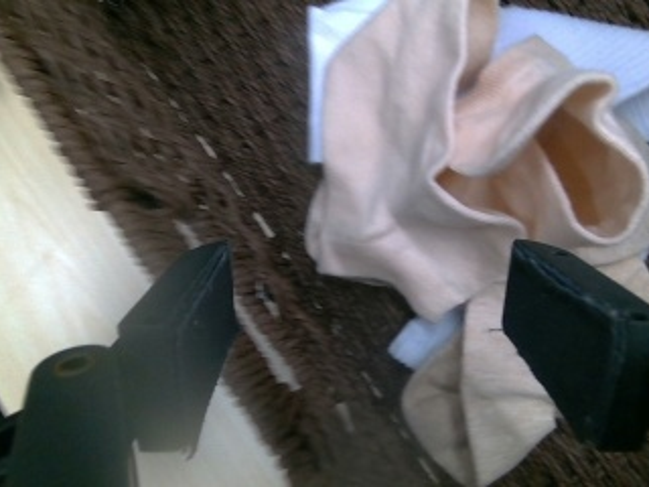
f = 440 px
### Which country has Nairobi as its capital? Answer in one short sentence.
Nairobi is the capital of Kenya.

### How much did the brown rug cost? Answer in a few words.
Can't tell from the photo

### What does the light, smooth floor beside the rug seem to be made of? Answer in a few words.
Wood or wood-look laminate

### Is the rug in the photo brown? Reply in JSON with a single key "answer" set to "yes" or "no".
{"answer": "yes"}

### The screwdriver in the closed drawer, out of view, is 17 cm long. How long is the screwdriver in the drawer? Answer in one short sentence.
The screwdriver is 17 cm long.

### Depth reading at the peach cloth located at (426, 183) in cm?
around 17.2 centimetres

